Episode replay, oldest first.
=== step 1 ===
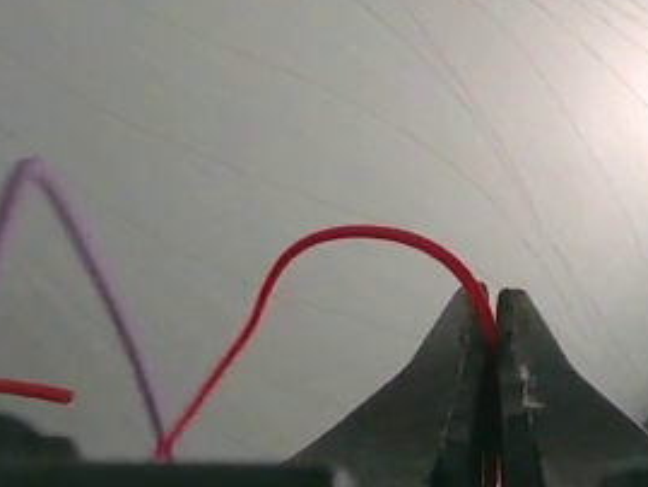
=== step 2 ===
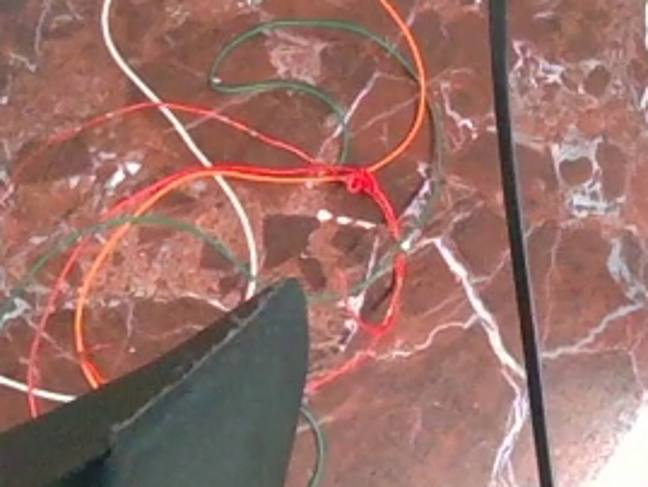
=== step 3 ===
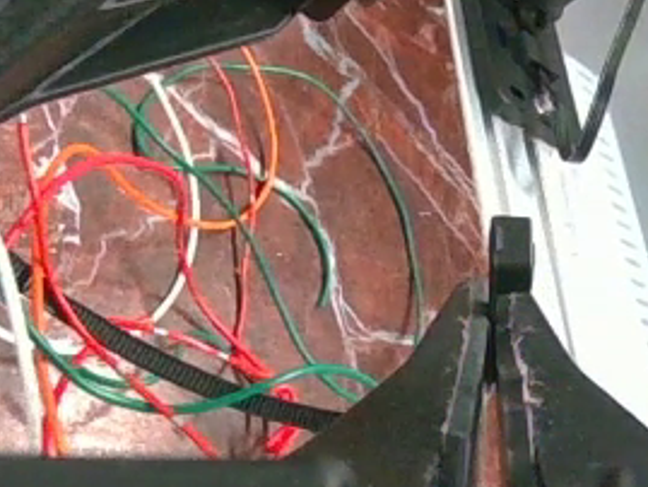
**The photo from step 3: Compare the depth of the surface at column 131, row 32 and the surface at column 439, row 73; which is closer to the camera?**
surface at column 131, row 32

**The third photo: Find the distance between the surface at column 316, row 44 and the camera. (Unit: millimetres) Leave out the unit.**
364

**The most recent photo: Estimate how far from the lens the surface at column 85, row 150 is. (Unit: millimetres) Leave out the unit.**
272

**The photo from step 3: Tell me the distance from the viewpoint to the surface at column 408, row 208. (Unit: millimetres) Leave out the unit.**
357

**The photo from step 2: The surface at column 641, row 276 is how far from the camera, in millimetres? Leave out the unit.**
460

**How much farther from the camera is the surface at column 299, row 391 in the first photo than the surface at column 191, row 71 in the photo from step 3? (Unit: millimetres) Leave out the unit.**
622

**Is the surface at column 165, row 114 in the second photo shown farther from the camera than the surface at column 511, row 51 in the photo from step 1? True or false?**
False.

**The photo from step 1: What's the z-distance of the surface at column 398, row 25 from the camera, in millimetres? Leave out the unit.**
816

